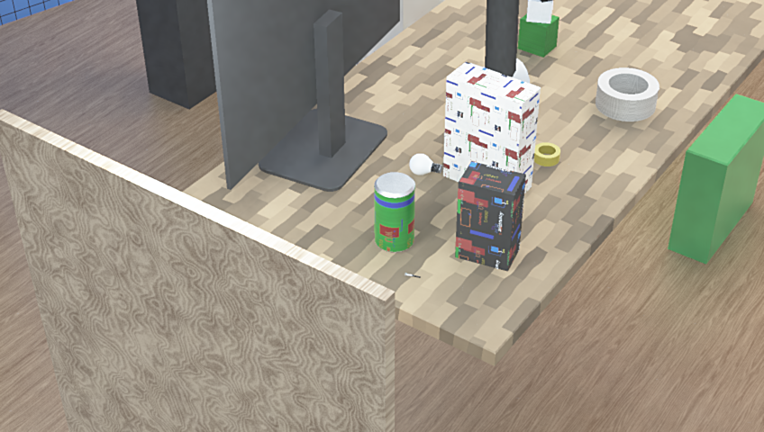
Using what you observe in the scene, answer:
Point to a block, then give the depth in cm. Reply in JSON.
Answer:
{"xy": [538, 36], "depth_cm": 244.6}

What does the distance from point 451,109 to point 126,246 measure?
649 millimetres

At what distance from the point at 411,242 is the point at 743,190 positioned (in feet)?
5.563

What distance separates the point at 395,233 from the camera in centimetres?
195.2

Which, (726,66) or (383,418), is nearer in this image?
(383,418)

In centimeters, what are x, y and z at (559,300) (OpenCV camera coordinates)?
(47.3, 22.5, 321.0)

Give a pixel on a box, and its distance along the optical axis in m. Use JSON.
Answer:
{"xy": [489, 121], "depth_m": 2.015}

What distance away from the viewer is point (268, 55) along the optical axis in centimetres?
190.8

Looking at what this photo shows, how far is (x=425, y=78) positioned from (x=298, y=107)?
42.6cm

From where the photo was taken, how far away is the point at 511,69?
217.6 cm

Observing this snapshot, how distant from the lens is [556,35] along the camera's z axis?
2.477m

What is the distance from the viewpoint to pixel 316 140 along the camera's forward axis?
7.279ft

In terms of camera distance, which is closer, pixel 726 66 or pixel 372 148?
pixel 372 148

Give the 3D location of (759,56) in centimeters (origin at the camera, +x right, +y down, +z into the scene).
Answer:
(78.2, -33.1, 248.5)

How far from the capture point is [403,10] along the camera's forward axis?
3.020 metres

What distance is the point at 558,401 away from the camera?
9.589 ft

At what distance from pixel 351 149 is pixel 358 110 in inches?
5.79

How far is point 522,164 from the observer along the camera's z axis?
205.0 centimetres

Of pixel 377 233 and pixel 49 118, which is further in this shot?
pixel 49 118
